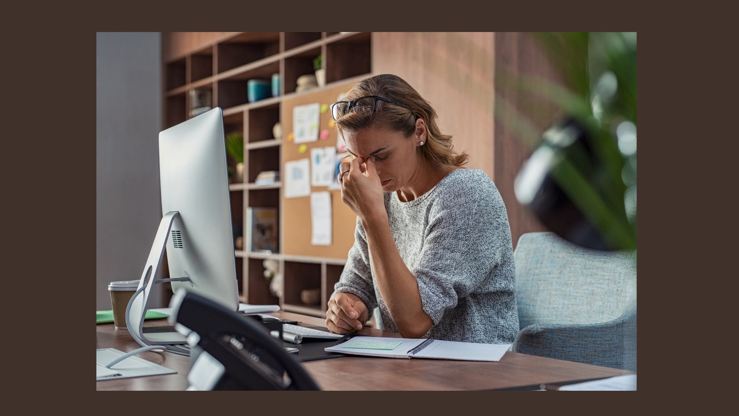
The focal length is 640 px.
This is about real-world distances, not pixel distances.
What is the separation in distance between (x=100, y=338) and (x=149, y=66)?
12.4 ft

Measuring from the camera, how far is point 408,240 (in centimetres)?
169

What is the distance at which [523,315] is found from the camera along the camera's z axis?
5.94 feet

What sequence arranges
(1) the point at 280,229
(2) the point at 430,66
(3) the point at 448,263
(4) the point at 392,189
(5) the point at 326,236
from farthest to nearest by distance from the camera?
(1) the point at 280,229 → (5) the point at 326,236 → (2) the point at 430,66 → (4) the point at 392,189 → (3) the point at 448,263

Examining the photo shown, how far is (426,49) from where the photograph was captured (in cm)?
285

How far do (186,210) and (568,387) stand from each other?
0.75m

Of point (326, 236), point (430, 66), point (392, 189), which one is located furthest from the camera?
point (326, 236)

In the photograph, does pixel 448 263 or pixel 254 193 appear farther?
pixel 254 193

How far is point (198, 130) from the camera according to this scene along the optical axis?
46.8 inches

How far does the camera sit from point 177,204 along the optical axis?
1.27 meters

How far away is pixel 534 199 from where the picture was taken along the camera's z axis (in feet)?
7.14

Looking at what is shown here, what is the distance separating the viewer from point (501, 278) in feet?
4.89

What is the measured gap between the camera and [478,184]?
4.86 feet

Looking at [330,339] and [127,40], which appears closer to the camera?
[330,339]

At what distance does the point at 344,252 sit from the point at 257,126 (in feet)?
4.56

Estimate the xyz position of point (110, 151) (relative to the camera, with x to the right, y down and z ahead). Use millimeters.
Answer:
(-1786, -388, 4388)

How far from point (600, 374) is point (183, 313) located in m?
0.64

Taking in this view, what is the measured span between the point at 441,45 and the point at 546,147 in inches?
40.3

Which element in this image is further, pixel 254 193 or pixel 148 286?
pixel 254 193

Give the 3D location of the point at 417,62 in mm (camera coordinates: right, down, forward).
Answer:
(218, -661, 2893)

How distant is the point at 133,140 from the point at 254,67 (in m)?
1.07

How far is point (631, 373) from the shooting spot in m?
0.97

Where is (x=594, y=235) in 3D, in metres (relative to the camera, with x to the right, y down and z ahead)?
(0.56, 0.07, 1.60)
